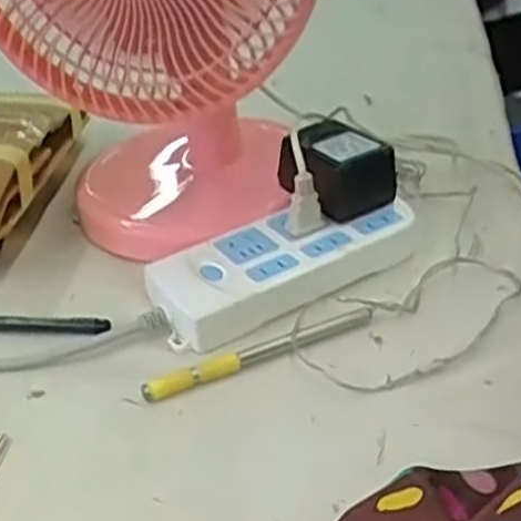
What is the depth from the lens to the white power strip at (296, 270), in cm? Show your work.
Edges: (164, 313), (414, 211)
True span across the line of sight ≈ 18.1 cm
Apparent span = √((414 - 164)² + (313 - 211)²) = 270 px
Focal length ≈ 790 px
Depth = focal length · true span / apparent span = 790 · 18.1 / 270 = 53.0 cm
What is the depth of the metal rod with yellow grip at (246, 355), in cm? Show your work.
Edges: (142, 394), (372, 312)
True span across the line of sight ≈ 14.8 cm
Apparent span = √((372 - 142)² + (394 - 312)²) = 244 px
Depth = focal length · true span / apparent span = 790 · 14.8 / 244 = 47.9 cm
